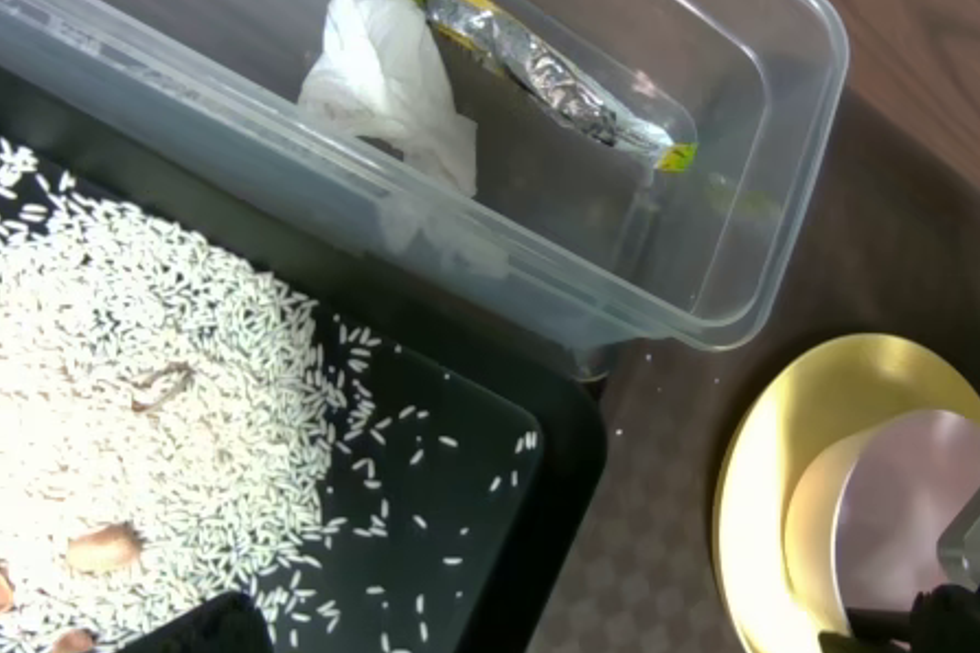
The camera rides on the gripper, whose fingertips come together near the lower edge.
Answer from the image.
How far should the end effector advance along its axis to be level with the black tray at (503,397) in cm? Round it. Just the number.
18

Determine the left-right offset of the black tray at (503,397) from the fingertips. In cm, please. Round it. Just the number. Use signs: + is left.
+3

